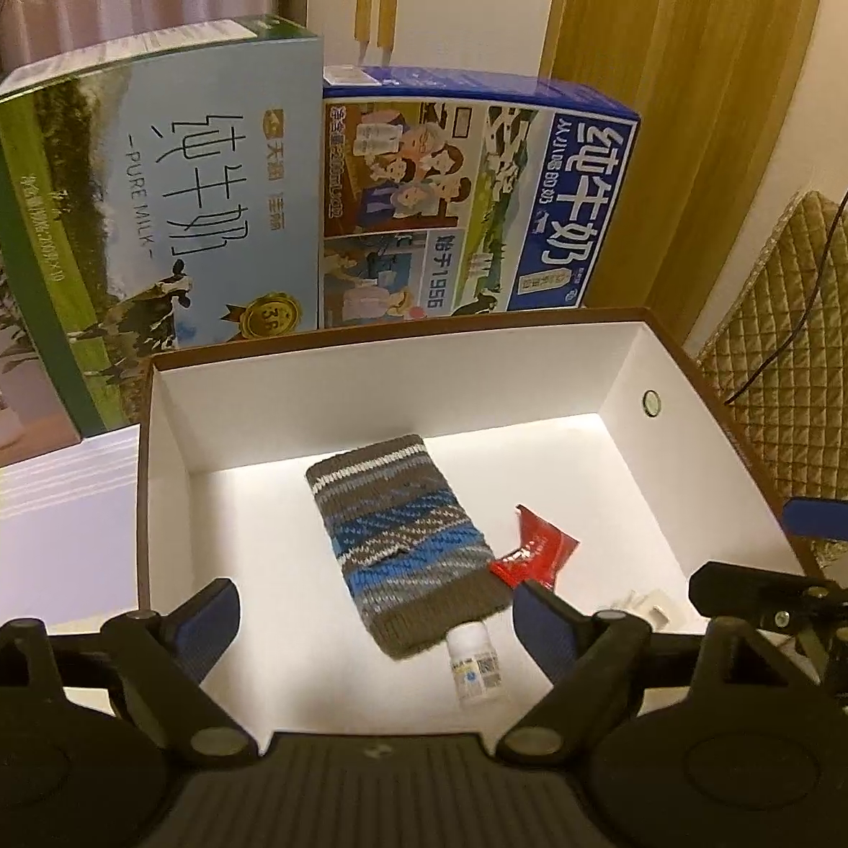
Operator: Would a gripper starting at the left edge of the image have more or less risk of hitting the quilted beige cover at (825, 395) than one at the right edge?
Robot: less
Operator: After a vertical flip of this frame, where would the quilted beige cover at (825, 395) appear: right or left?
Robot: right
